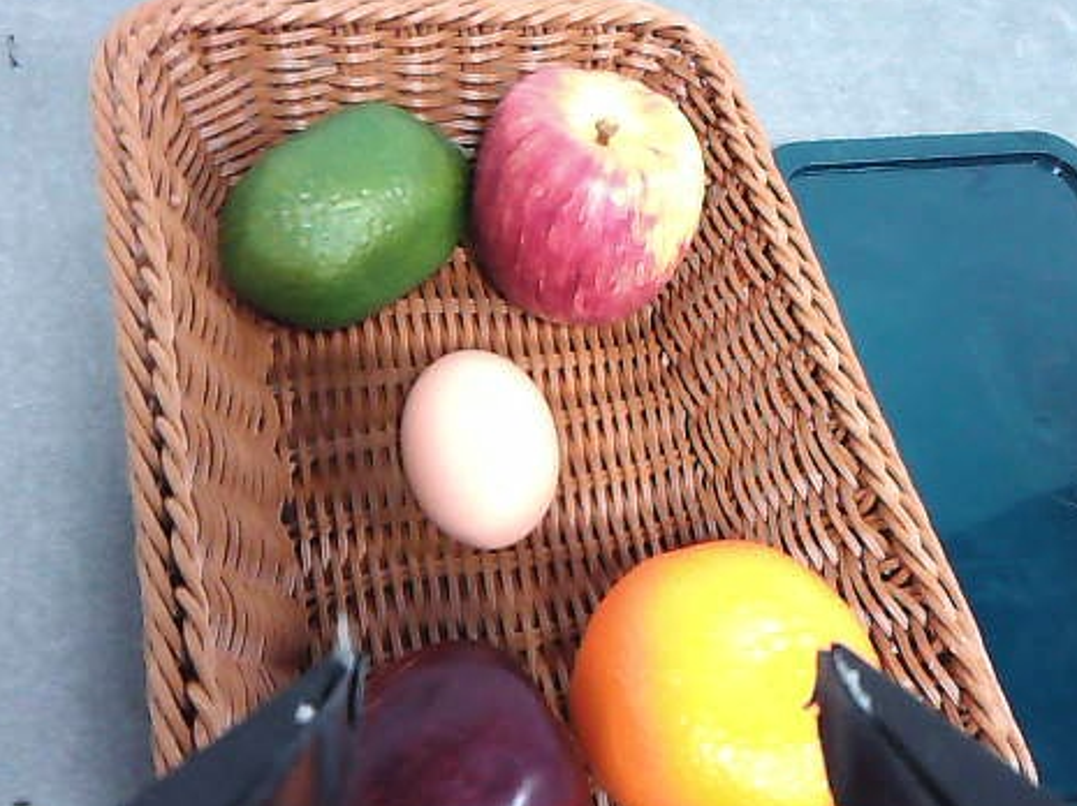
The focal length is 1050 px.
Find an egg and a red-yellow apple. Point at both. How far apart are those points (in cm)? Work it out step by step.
Egg: at (480, 441), depth ~ 28.4 cm
Red-yellow apple: at (587, 191), depth ~ 29.8 cm
Gap in the image plane ~ 7.6 cm
Depth gap = 29.8 - 28.4 = 1.4 cm
Distance = sqrt(gap in the image plane**2 + depth gap**2) = sqrt(7.6**2 + 1.4**2) = 7.7 cm
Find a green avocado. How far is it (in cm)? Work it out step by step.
Pixel: (350, 209)
Edge pixels: (233, 287), (455, 148)
Apparent span = sqrt((455 - 233)**2 + (287 - 148)**2) = 262 px
Real span ~ 7.7 cm
Distance = focal length * real span / apparent span = 1050 * 7.7 / 262 = 30.9 cm
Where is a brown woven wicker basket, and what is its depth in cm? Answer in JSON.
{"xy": [716, 415], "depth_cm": 33.9}
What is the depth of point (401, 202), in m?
0.30
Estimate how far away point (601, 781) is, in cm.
26.1
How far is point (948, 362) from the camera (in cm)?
40.0
